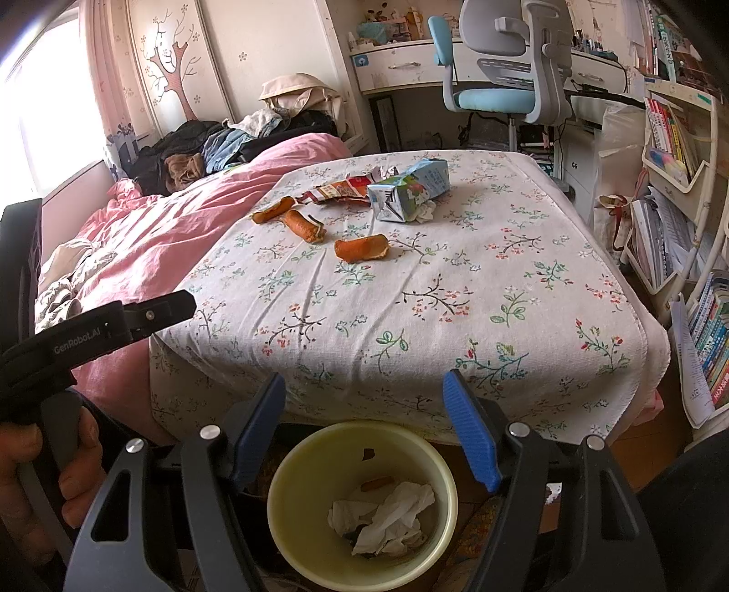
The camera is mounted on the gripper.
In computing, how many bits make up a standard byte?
Eight bits
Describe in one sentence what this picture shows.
A two-fingered gripper with blue-tipped jaws is held in a cluttered bedroom, above a pale yellow bin and in front of a flower-patterned cloth with crumpled wrappers, a carton and orange-brown scraps on it.
Is the yellow bin @ (x=292, y=465) farther from the camera than the point at (x=213, y=111)? Reply YES or NO.
NO.
Is the point at (x=361, y=515) or is the point at (x=331, y=409) the farther one from the camera?
The point at (x=361, y=515).
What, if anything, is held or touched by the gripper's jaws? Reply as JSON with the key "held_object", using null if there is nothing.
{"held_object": null}
The point at (x=478, y=493) is how far from the camera?
Approx. 39.2 centimetres.
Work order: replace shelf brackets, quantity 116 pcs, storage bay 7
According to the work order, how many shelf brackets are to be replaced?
116 pcs
Distance between the point at (x=260, y=292) and the yellow bin @ (x=292, y=465) please
Approx. 21.1 centimetres.
